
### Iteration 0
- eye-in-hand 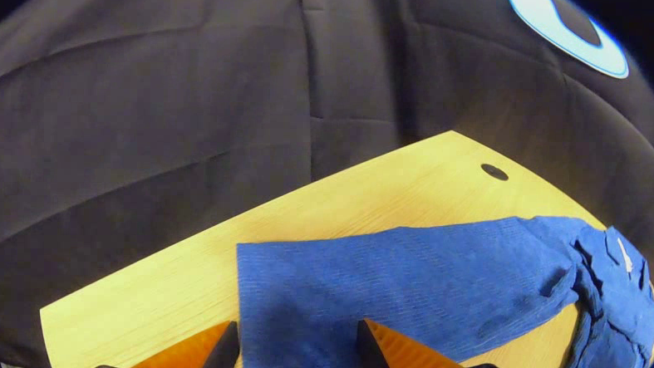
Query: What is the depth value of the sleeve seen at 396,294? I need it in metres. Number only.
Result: 0.156

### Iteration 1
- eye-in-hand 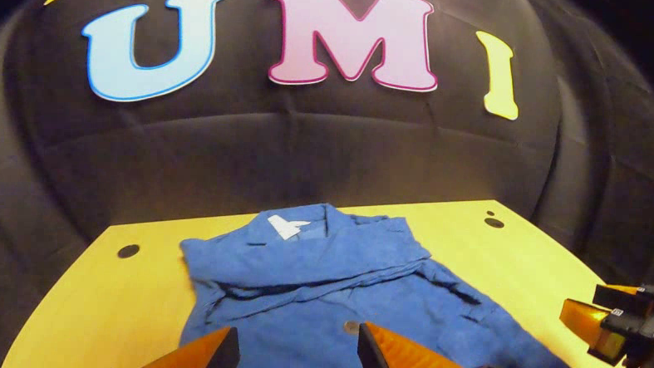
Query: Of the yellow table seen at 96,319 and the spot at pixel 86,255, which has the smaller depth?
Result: yellow table seen at 96,319
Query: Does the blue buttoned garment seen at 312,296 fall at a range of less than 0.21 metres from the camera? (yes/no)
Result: no
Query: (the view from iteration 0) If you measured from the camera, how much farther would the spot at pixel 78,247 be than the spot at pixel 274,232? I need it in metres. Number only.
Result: 0.163
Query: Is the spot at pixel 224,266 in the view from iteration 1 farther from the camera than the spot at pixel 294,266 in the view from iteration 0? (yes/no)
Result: yes
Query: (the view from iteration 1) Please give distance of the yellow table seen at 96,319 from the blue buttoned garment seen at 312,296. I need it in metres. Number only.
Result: 0.317
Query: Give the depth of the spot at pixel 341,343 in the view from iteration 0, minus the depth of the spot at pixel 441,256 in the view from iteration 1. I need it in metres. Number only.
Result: -0.285
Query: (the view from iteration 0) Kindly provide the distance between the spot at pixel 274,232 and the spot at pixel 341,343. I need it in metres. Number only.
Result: 0.110
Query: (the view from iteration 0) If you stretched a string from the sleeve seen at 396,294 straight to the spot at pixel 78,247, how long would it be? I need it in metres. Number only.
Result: 0.611
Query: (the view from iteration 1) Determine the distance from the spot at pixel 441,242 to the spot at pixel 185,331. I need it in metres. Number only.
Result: 0.442
